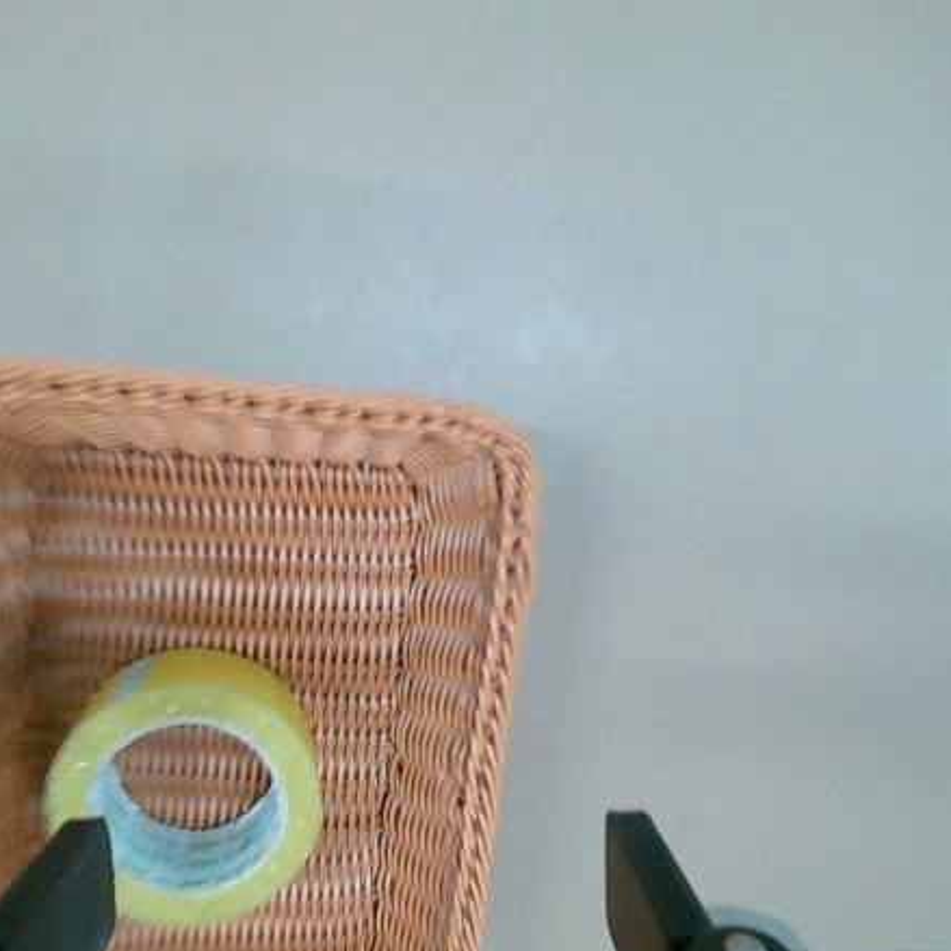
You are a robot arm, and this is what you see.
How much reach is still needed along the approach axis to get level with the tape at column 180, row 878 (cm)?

18.8 cm

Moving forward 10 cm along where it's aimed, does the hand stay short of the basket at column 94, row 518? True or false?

True

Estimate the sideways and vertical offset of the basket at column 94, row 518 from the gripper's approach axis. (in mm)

127 mm left; 38 mm up

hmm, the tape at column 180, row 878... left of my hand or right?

Left

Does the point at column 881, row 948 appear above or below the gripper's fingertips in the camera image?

Below

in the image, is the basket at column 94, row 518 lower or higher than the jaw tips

Higher

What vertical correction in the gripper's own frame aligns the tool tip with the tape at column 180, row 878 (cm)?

11.7 cm down

